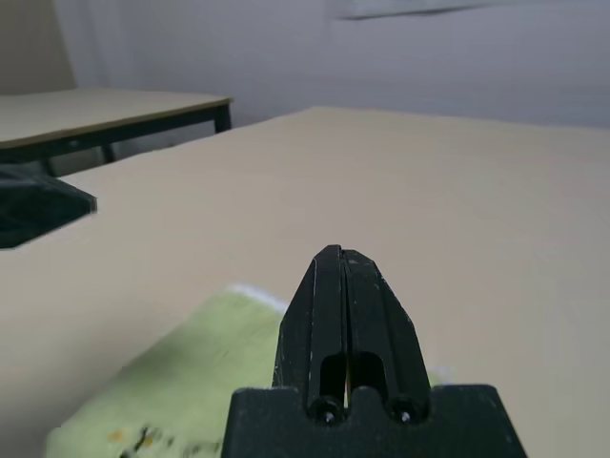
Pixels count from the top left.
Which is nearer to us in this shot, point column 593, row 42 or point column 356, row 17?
Point column 593, row 42.
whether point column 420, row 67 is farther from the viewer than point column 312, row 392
Yes.
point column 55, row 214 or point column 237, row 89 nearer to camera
Point column 55, row 214.
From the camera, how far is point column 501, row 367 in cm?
~23.7 cm.
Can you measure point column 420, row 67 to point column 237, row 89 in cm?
~95.7 cm.
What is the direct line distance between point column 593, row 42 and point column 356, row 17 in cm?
~75.9 cm.
